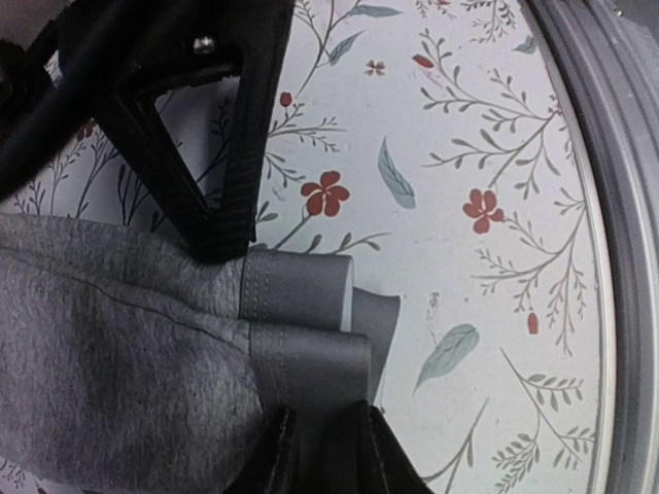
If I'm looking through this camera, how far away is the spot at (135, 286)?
~9.9 cm.
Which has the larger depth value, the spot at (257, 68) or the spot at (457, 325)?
The spot at (457, 325).
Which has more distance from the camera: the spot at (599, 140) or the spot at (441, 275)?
The spot at (599, 140).
